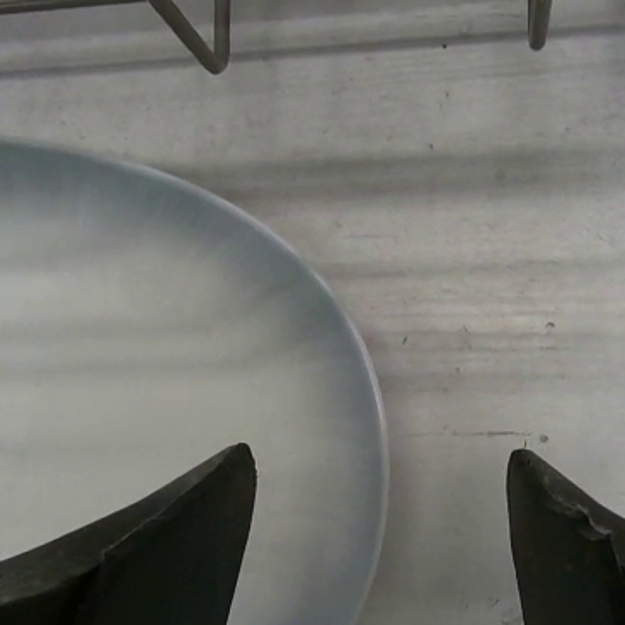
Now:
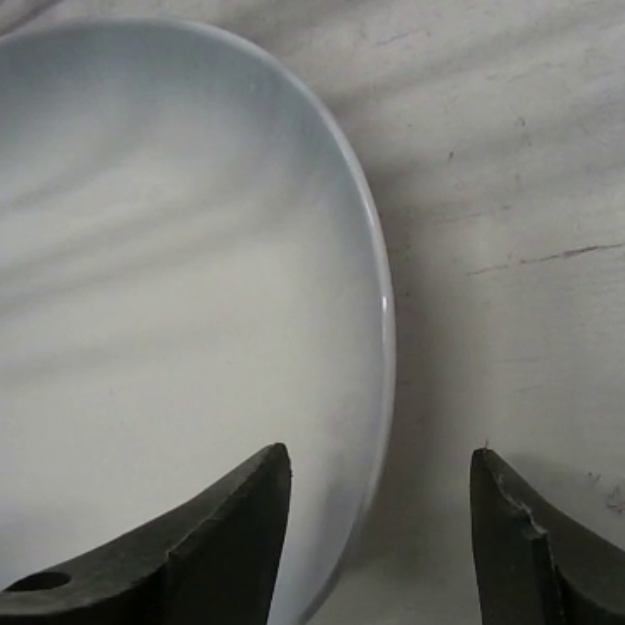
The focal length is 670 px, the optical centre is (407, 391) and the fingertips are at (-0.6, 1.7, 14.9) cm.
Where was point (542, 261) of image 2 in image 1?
[470, 435]
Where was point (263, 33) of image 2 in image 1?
[236, 191]
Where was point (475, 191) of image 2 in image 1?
[422, 372]
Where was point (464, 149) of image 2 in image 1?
[416, 337]
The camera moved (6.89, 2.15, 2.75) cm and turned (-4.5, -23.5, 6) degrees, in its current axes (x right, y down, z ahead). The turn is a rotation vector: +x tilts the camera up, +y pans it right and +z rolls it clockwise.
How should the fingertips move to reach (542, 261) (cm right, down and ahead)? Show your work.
Match in image 1: (470, 435)
Lens distortion: small
Corrected for the turn = (470, 435) rotated by (4.5, 23.5, -6) degrees = (778, 360)
Parallax in x = 778 − 542 = 236 px
Pixels from centre = 778 − 407 = 371 px
Depth = (focal length × move right − pixels from centre × move ahead) ÷ parallax = (670 × 6.89 − 371 × 2.75) ÷ 236 = (4616.3 − 1020.25) ÷ 236 = 3596.05 ÷ 236 = 15.2 cm
Right of the camera = (x − centre x) × depth ÷ focal length = (542 − 407) × 15.2 ÷ 670 = 3.1 cm
Down from the camera = (y − centre y) × depth ÷ focal length = (261 − 391) × 15.2 ÷ 670 = -2.9 cm
From the fingertips = (right, down, depth) − fingertips = (3.1, -2.9, 15.2) − (-0.6, 1.7, 14.9) = (3.7, -4.6, 0.3) cm
Is that point where the fingertips would close? no
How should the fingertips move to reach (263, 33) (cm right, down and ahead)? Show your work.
Match in image 1: (236, 191)
Lens distortion: small
Corrected for the turn = (236, 191) rotated by (4.5, 23.5, -6) degrees = (491, 142)
Parallax in x = 491 − 263 = 228 px
Pixels from centre = 491 − 407 = 84 px
Depth = (focal length × move right − pixels from centre × move ahead) ÷ parallax = (670 × 6.89 − 84 × 2.75) ÷ 228 = (4616.3 − 231) ÷ 228 = 4385.3 ÷ 228 = 19.2 cm
Right of the camera ≈ -4.2 cm
Down from the camera ≈ -10.4 cm
From the fingertips = (right, down, depth) − fingertips = (-4.2, -10.4, 19.2) − (-0.6, 1.7, 14.9) = (-3.6, -12.1, 4.3) cm
Is that point where the fingertips would close? no
